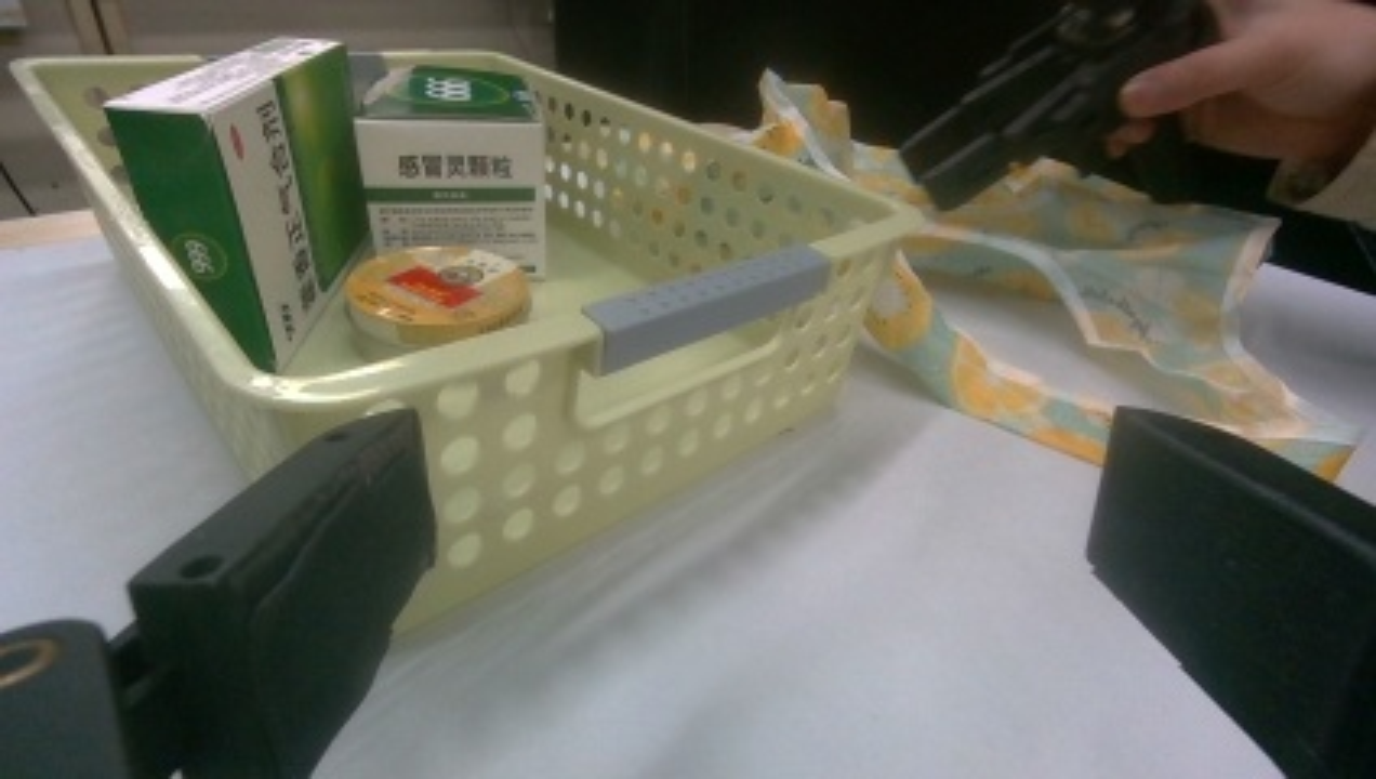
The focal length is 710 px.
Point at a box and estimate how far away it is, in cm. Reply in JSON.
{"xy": [452, 131], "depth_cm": 29.3}
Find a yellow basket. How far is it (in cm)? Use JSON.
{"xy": [566, 443], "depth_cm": 17.6}
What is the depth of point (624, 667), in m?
0.177
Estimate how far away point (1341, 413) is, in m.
0.330
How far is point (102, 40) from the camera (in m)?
1.163
